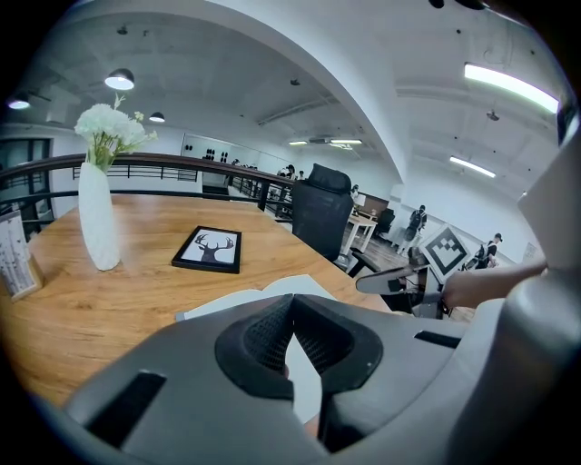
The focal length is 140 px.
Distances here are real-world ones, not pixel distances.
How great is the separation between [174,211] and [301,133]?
6.50 meters

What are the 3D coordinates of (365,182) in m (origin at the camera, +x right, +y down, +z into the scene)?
(2.868, -1.849, 4.749)

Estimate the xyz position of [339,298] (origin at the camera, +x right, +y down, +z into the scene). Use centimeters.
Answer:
(12.4, 17.3, 31.5)

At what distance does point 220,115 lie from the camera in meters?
4.04

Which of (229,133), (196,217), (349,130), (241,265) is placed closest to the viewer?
(241,265)

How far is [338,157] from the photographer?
528.3cm

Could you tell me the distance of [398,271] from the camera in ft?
0.66

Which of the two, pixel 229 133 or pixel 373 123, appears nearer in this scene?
pixel 373 123

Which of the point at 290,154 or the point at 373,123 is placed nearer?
the point at 373,123

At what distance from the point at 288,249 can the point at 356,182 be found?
5.55 metres

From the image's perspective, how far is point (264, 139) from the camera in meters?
5.70

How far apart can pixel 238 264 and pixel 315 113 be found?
194.08 inches

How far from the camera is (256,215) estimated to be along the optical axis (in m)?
0.74

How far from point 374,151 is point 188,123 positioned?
23.335 ft

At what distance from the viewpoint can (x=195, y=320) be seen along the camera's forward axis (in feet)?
0.20

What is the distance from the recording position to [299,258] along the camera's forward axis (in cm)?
44.8

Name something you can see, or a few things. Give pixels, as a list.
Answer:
- white page (264, 295)

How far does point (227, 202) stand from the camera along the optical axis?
835 millimetres
